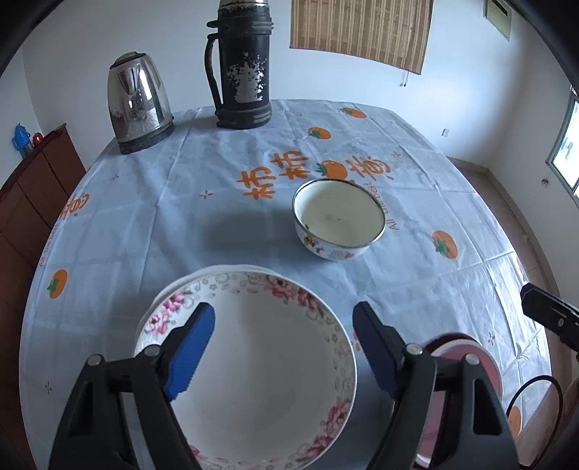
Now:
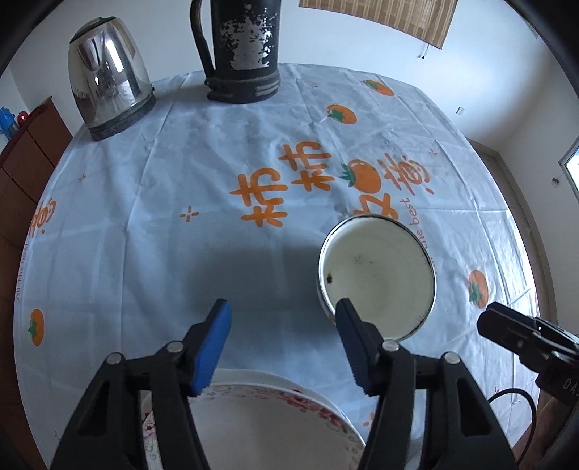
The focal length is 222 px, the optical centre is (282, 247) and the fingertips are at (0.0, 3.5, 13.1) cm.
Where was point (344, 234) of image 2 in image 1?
[312, 194]
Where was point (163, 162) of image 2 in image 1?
[185, 165]
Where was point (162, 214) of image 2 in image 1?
[185, 195]
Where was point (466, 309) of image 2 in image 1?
[433, 256]
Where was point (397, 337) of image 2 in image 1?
[353, 245]
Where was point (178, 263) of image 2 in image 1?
[196, 222]
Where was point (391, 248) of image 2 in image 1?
[350, 204]
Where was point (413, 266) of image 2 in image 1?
[367, 211]
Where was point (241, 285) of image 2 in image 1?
[241, 232]
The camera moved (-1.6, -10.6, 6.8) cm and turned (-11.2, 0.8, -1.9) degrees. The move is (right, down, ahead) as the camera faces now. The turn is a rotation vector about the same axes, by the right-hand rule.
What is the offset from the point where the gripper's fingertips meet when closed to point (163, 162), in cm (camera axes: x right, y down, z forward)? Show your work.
In image 1: (185, 165)
Lens distortion: noticeable, but triangulation still works here
Corrected for the turn = (185, 165) rotated by (11.2, -0.8, 1.9) degrees = (175, 107)
Shift in y = 107 − 162 = -55 px
Pixels from centre = 107 − 247 = -140 px
Depth = (focal length × move down − pixels from centre × move ahead) / shift = (222 × (-10.6) − (-140) × 6.8) / (-55) = (-2353.2 − (-952)) / (-55) = -1401.2 / (-55) = 25.5 cm
Right of the camera ≈ -16.3 cm
Down from the camera ≈ -11.7 cm
From the fingertips = (right, down, depth) − fingertips = (-16.3, -11.7, 25.5) − (0.0, 3.5, 13.1) = (-16.3, -15.2, 12.4) cm
If I closed now, would that point be between the fingertips? no
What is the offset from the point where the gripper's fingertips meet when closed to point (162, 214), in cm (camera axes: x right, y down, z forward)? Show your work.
In image 1: (185, 195)
Lens distortion: noticeable, but triangulation still works here
Corrected for the turn = (185, 195) rotated by (11.2, -0.8, 1.9) degrees = (177, 142)
Shift in y = 142 − 214 = -72 px
Pixels from centre = 142 − 247 = -105 px
Depth = (focal length × move down − pixels from centre × move ahead) / shift = (222 × (-10.6) − (-105) × 6.8) / (-72) = (-2353.2 − (-714)) / (-72) = -1639.2 / (-72) = 22.8 cm
Right of the camera ≈ -13.9 cm
Down from the camera ≈ -3.8 cm
From the fingertips = (right, down, depth) − fingertips = (-13.9, -3.8, 22.8) − (0.0, 3.5, 13.1) = (-13.9, -7.3, 9.7) cm
If I closed now, would that point be between the fingertips? no
